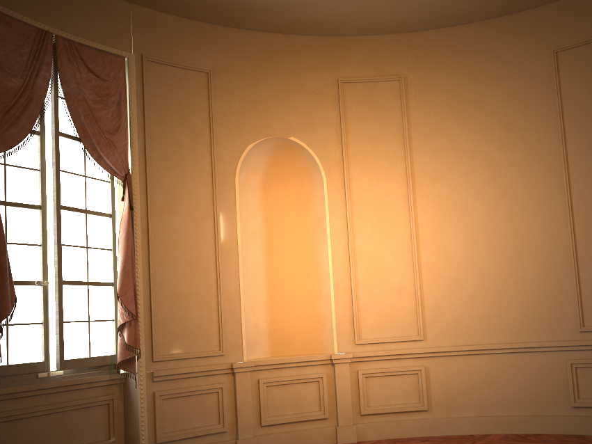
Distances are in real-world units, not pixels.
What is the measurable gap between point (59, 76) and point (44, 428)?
286 cm

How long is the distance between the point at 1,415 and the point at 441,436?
12.8 feet

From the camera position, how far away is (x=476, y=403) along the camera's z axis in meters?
6.00

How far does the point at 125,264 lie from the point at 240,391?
5.27 ft

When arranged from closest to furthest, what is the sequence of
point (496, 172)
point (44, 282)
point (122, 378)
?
1. point (44, 282)
2. point (122, 378)
3. point (496, 172)

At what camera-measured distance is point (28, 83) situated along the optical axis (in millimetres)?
5039

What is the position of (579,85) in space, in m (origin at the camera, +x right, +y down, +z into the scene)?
(2.77, -1.34, 5.92)

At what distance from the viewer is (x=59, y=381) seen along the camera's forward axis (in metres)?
5.08

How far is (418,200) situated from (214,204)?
2099mm

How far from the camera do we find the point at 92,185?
5.61 meters

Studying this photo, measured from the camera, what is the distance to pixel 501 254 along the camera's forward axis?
20.0ft

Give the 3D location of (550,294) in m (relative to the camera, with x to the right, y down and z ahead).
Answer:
(2.50, 0.70, 5.85)

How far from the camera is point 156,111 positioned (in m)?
5.95

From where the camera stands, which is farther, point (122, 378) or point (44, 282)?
point (122, 378)

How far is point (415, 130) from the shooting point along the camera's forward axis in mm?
6549

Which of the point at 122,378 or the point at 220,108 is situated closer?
the point at 122,378

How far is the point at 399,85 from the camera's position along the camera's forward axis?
665 cm

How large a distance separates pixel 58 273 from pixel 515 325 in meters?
4.23

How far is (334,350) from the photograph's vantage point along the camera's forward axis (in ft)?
20.3

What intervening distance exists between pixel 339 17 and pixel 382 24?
0.50 m

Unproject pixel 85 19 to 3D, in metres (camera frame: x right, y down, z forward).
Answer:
(-1.81, -1.74, 5.63)

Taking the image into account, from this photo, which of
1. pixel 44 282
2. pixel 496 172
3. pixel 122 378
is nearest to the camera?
pixel 44 282

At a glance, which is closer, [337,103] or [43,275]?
[43,275]
